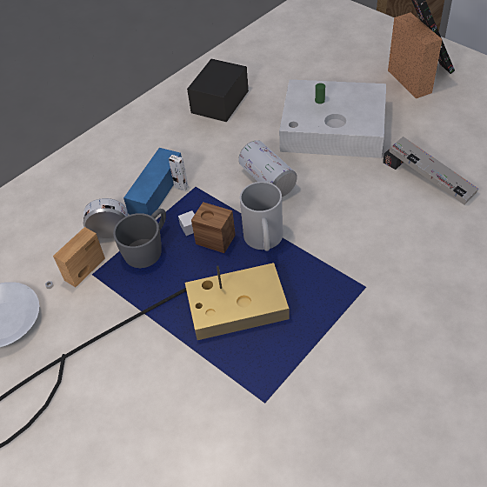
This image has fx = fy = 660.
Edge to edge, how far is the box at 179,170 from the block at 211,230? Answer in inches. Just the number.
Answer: 4.4
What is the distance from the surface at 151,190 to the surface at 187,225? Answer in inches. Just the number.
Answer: 4.4
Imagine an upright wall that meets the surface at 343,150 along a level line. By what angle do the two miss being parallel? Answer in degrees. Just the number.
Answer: 0
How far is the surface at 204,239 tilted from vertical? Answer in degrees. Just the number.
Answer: 0
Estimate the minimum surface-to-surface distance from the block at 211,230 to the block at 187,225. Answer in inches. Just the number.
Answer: 0.3
